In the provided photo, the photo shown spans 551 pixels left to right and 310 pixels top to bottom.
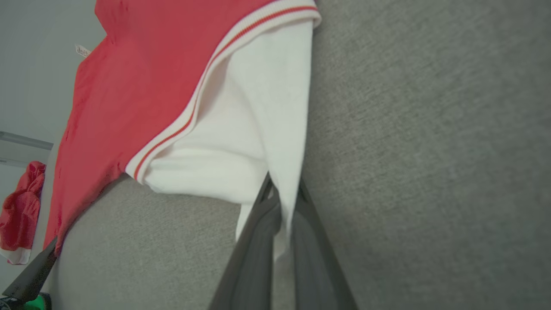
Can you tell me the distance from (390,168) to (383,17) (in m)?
0.064

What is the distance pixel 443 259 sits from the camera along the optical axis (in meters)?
0.066

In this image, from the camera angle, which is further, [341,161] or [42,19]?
[42,19]

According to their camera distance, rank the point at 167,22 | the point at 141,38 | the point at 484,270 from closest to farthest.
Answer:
the point at 484,270
the point at 167,22
the point at 141,38

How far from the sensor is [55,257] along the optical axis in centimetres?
26.2

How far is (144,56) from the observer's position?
0.633ft

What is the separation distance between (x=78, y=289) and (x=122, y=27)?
28.5 centimetres

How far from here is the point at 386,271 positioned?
7.4 centimetres

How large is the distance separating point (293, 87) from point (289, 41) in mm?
23

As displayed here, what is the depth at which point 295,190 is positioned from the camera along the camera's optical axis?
80 mm

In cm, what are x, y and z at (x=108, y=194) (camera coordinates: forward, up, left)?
(20.3, -4.0, 16.3)

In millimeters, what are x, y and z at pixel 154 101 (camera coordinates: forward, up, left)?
(168, 41, 96)

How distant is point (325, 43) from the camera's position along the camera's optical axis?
0.100 metres

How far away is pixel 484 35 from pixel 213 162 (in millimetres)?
125

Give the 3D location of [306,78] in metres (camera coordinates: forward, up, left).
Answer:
(0.094, 0.033, -0.014)

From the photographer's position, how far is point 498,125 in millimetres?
62

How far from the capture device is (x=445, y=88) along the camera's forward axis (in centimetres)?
7.1

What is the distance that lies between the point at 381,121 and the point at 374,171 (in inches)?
0.76

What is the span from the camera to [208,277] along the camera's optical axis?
4.62 inches

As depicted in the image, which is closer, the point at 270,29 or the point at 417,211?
the point at 417,211

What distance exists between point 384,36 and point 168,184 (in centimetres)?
13.7

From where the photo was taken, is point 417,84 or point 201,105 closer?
point 417,84

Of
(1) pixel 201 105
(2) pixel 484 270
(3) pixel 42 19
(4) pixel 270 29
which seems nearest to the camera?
(2) pixel 484 270
